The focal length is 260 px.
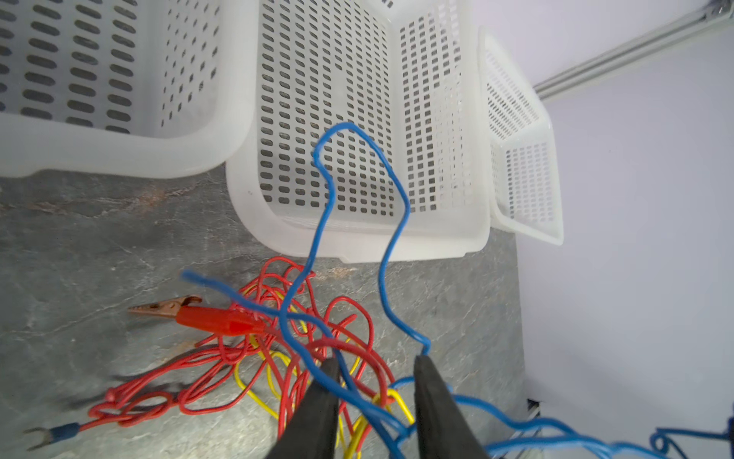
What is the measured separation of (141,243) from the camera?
0.560ft

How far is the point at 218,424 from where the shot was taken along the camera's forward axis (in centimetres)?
18.8

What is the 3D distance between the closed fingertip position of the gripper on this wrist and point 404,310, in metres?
0.250

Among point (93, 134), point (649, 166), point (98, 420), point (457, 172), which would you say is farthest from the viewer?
point (649, 166)

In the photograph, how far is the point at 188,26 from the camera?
0.148 meters

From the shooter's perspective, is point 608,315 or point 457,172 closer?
point 457,172

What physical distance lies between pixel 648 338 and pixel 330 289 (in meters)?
0.645

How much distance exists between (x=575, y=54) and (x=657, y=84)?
0.536 feet

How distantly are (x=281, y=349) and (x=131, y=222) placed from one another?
0.457ft

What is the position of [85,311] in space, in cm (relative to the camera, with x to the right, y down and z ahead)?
(-16.8, 4.7, 15.1)

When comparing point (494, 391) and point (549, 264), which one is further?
point (549, 264)

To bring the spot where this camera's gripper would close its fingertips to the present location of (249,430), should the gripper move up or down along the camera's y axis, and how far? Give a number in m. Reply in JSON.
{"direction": "down", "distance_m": 0.098}

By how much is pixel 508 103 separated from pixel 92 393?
2.045ft

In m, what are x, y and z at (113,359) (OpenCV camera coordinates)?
(-0.157, 0.076, 0.157)

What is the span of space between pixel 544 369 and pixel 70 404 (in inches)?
31.18

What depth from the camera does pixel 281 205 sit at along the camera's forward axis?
231 millimetres

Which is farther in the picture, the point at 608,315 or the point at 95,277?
the point at 608,315

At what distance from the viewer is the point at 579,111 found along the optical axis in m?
0.620

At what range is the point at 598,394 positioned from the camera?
0.549 meters

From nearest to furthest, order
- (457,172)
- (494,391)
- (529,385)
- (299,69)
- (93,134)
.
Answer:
(93,134) → (299,69) → (457,172) → (494,391) → (529,385)

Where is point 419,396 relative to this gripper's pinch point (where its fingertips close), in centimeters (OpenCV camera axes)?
(1.6, 0.0, -1.1)

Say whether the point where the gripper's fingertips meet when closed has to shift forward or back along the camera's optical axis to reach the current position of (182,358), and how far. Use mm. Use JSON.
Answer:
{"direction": "forward", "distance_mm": 83}

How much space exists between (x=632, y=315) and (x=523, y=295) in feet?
0.652

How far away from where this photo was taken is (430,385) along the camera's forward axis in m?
0.077

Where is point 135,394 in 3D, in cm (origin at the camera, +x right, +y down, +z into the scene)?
(-14.7, 9.8, 16.0)

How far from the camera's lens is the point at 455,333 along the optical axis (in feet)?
1.342

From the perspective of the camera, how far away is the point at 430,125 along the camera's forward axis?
12.84 inches
